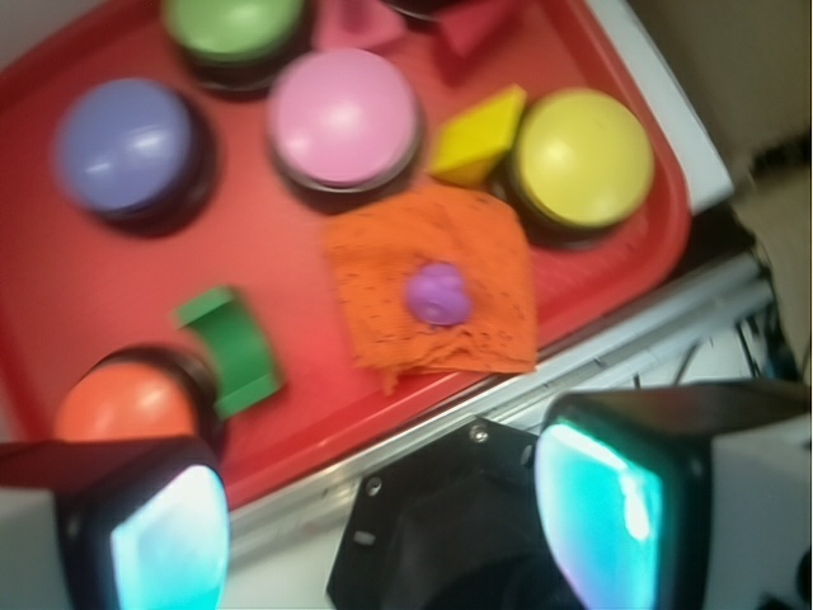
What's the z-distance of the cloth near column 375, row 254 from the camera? Roughly 21.4 cm
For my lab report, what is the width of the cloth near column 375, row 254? Roughly 9.8 cm
